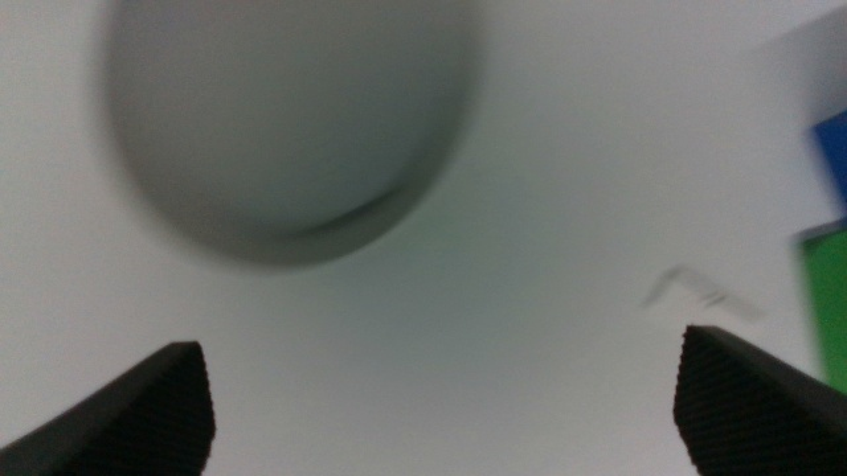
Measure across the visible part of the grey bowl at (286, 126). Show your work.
True size ≈ 18.3 cm
Opposite edges: (114, 133), (458, 133)
Size in pixels = 458 - 114 = 344 px
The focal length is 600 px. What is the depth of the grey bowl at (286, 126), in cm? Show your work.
Distance from the camera = focal length * true size / size in pixels = 600 * 18.3 / 344 = 31.9 cm
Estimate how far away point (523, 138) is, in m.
0.300
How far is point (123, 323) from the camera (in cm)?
32.3
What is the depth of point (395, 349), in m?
0.311
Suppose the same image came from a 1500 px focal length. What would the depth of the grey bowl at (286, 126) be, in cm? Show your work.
Distance from the camera = focal length * true size / size in pixels = 1500 * 18.3 / 344 = 79.8 cm
